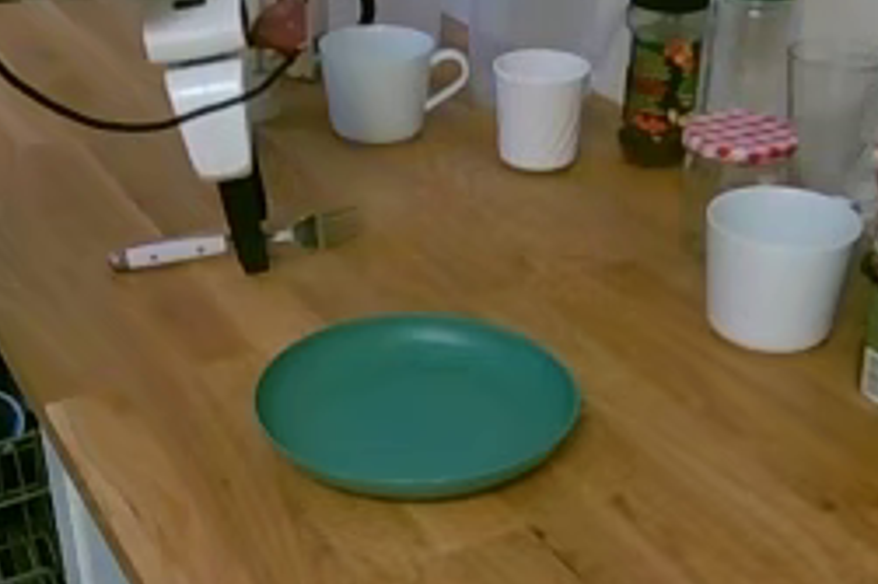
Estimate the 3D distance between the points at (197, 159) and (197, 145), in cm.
0.9
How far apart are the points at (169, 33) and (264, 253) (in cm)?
18.4
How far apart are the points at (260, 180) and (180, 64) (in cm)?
18.5
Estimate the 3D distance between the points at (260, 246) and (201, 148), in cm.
11.4
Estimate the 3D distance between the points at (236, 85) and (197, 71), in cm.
2.6
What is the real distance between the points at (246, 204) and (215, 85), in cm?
10.7
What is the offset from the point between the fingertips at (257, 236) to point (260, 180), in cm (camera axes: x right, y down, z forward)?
0.1, -4.6, 1.7
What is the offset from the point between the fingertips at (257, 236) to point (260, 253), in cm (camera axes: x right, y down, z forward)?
0.8, 1.9, -4.6
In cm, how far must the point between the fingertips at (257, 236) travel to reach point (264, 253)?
5.1
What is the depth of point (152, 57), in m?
0.862
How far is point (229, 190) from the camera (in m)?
0.945
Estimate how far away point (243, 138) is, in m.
0.883
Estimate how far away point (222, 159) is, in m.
0.888
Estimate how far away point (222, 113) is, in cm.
87.3
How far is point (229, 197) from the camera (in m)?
0.949
